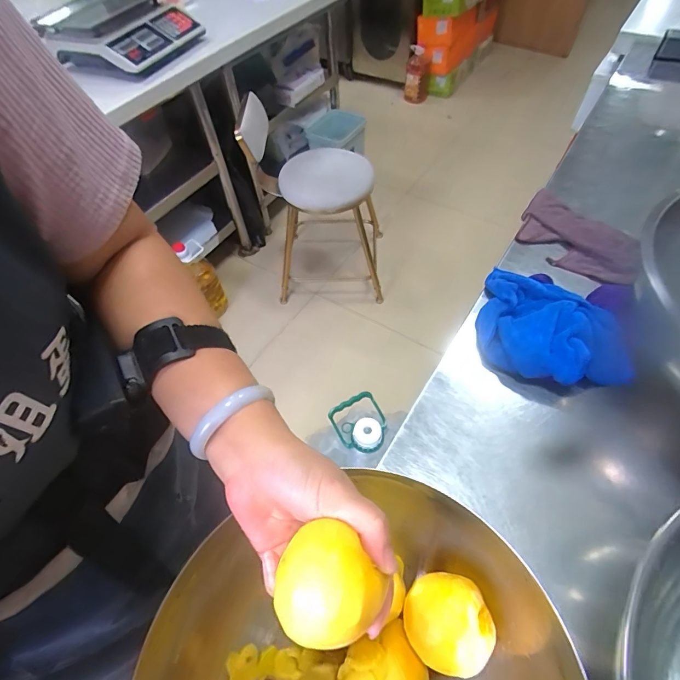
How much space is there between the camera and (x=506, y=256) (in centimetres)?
64.1

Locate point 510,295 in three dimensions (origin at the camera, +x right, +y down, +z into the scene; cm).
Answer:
(23.8, -6.2, 54.9)

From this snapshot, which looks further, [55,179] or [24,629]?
[24,629]

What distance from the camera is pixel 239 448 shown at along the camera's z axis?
10.09 inches

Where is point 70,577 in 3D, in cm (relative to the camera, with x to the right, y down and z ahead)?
(-21.1, 18.6, 30.7)

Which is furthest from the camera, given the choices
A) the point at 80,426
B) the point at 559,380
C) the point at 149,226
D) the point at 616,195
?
the point at 616,195

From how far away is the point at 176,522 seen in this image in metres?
0.391

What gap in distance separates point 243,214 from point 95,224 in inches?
65.28

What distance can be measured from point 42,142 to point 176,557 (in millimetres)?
384

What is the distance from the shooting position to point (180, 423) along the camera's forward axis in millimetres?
281

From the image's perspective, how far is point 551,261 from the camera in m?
0.613

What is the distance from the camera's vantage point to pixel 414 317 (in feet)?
5.193

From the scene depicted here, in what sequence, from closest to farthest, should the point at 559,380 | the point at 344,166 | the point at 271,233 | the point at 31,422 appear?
the point at 31,422, the point at 559,380, the point at 344,166, the point at 271,233

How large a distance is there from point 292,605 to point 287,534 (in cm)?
5.3

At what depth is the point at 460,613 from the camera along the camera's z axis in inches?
11.17

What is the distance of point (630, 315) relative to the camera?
51.9 centimetres

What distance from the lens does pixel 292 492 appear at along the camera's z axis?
232 mm

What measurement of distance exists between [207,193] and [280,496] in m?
1.756

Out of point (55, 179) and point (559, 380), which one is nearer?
point (55, 179)

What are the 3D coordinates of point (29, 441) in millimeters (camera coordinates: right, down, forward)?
(-173, 56, 219)

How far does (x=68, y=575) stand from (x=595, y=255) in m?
0.737

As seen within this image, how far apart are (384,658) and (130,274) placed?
0.346 m

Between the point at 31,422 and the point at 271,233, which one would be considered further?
the point at 271,233
